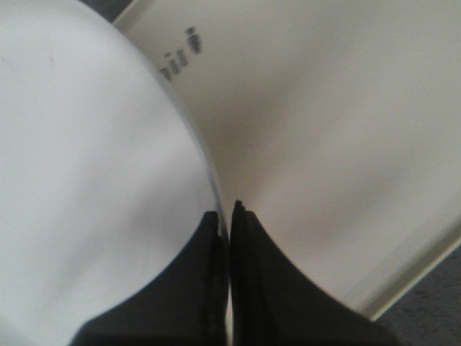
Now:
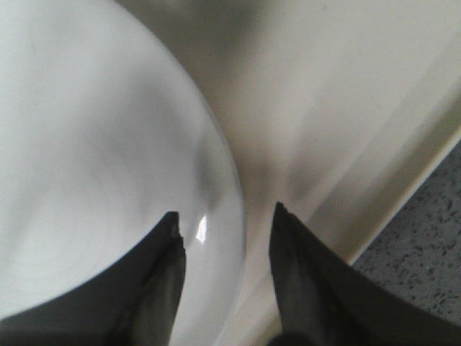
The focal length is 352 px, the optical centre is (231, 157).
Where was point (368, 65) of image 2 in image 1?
out of view
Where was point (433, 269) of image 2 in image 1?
out of view
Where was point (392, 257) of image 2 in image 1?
out of view
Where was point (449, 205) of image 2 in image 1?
out of view
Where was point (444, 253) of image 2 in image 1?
out of view
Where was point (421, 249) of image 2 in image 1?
out of view
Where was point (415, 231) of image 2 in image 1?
out of view
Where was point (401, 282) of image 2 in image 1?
out of view
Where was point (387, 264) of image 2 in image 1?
out of view
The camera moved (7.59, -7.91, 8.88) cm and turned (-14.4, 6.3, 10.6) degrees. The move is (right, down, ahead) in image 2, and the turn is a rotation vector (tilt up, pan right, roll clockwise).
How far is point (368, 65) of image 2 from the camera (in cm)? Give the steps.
In image 1: out of view, so can't triangulate
Depth ≈ 12.7 cm
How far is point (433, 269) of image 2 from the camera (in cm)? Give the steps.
In image 1: out of view, so can't triangulate
Depth ≈ 14.1 cm
